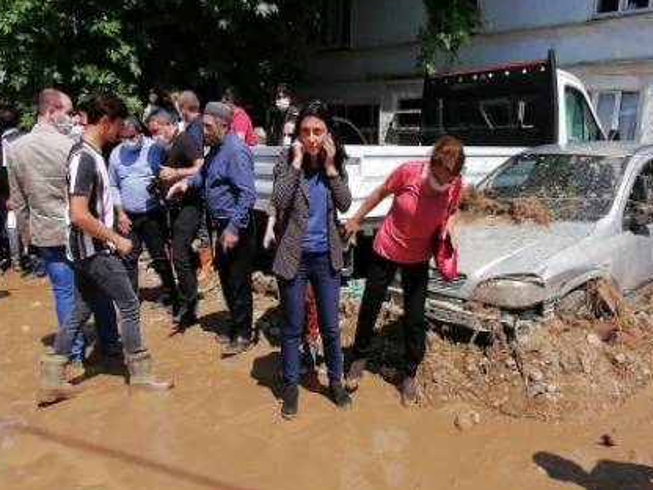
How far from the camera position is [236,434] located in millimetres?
3827

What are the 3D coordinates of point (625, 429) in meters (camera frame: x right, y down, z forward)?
(1.79, 1.11, 3.68)

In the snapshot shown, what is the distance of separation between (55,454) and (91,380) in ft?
3.46

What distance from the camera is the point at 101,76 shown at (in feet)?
31.2

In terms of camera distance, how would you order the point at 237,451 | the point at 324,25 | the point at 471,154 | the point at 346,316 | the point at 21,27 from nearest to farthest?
the point at 237,451
the point at 346,316
the point at 471,154
the point at 21,27
the point at 324,25

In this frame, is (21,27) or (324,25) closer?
(21,27)

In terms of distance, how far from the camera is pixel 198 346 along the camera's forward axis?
526 centimetres

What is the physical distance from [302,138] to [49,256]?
2.02 metres

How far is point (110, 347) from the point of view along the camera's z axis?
5.06 m

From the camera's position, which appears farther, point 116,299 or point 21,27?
point 21,27

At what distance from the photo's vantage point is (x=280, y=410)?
4.08 meters

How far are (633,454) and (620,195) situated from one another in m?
2.17

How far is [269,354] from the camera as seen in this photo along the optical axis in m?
5.01

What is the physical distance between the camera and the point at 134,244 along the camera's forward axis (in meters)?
5.57

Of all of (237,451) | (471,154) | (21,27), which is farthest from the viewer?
(21,27)

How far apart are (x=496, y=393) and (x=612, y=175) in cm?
223

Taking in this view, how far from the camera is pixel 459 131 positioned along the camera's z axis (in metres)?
7.99

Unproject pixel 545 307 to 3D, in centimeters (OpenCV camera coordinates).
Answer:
(144, 41, 411)

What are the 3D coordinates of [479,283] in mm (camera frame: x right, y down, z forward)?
(1015, 255, 4181)

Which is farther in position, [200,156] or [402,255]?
[200,156]

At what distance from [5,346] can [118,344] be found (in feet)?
3.47

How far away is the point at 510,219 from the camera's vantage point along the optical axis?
5.02m

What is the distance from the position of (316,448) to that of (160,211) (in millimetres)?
2967
